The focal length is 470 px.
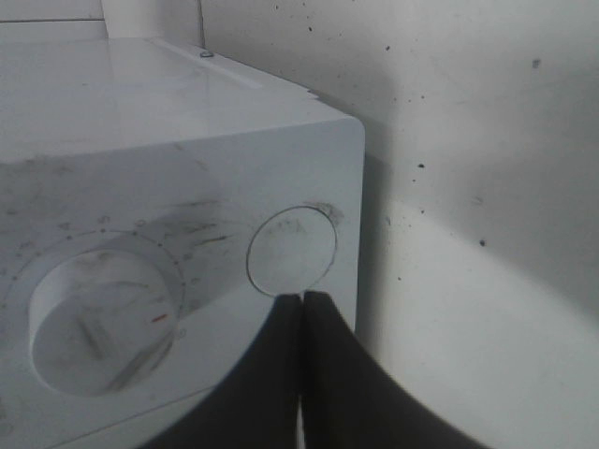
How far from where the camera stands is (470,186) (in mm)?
146

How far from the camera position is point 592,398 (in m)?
0.12

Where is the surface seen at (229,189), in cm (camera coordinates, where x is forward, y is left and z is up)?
(14.4, 2.1, 0.5)

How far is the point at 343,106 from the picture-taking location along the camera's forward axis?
0.666ft

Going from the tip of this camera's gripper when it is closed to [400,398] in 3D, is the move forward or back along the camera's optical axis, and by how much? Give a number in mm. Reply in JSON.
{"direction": "back", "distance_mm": 48}

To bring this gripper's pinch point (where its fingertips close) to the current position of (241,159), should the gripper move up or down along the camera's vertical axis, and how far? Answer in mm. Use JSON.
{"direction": "up", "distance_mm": 46}

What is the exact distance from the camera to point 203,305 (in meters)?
0.15

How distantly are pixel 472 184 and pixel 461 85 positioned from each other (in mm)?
30

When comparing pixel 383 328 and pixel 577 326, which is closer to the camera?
pixel 577 326

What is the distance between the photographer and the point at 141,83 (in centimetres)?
20.4

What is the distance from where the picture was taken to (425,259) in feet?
0.57

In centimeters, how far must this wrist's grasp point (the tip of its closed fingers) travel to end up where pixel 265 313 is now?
5.0

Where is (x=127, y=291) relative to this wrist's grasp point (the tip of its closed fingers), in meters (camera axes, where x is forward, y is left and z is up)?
(0.002, 0.045, 0.009)

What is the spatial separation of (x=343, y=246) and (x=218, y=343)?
0.185ft

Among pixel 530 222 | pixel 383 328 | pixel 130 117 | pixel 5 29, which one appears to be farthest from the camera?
pixel 5 29

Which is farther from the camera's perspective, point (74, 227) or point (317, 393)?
point (74, 227)

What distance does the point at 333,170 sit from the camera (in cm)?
16.0

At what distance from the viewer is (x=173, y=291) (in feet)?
0.48

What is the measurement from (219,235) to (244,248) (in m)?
0.01

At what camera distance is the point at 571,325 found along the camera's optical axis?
124mm

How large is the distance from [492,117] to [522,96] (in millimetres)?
11

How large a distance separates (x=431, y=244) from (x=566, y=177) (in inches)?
2.28

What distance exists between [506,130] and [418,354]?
10.0cm

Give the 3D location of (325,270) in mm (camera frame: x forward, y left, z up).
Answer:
(174, -10, -24)

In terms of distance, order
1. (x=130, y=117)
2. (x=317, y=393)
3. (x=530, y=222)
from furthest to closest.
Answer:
(x=130, y=117), (x=530, y=222), (x=317, y=393)

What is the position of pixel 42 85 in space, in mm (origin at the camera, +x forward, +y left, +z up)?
(195, 106, 50)

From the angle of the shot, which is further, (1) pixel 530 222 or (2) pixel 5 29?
(2) pixel 5 29
